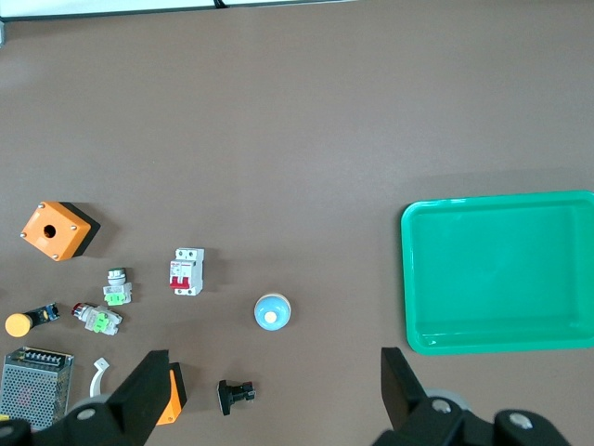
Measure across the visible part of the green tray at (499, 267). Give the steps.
Actual size ≈ 26.5 cm
Opposite edges: (496, 196), (504, 351)
Apparent size = √((504 - 496)² + (351 - 196)²) = 155 px
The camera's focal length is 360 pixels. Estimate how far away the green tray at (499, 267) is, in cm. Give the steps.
Distance = focal length × actual size / apparent size = 360 × 26.5 / 155 = 61.5 cm
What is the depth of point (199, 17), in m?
0.624
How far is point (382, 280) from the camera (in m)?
0.635
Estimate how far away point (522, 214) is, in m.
0.617
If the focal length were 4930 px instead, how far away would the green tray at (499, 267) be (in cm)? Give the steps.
Distance = focal length × actual size / apparent size = 4930 × 26.5 / 155 = 842.9 cm
